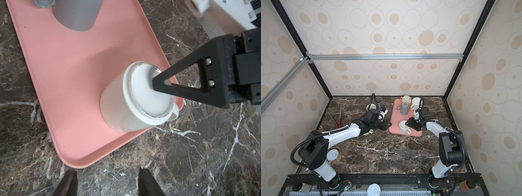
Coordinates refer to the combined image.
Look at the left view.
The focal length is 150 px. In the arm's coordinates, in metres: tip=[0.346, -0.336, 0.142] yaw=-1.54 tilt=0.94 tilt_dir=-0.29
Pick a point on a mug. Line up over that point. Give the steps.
Mug: pixel (137, 100)
Going straight down, the gripper lands at: (67, 170)
Gap right in the image ~ 0.061 m
Gap up in the image ~ 0.072 m
Image right, in the arm's axes = (cos(yaw), sin(yaw)) = (cos(-1.54), sin(-1.54)) = (0.031, -1.000)
Image up, in the arm's axes = (-sin(yaw), cos(yaw)) = (1.000, 0.031)
Move = gap right * image right + gap up * image up = 0.061 * (0.031, -1.000) + 0.072 * (1.000, 0.031) = (0.074, -0.059) m
Goal = tip + move = (0.346, -0.336) + (0.074, -0.059) = (0.420, -0.395) m
Length of the move = sqrt(0.074**2 + (-0.059)**2) = 0.095 m
Lined up before moving (within 0.02 m)? 0.095 >= 0.02, so no
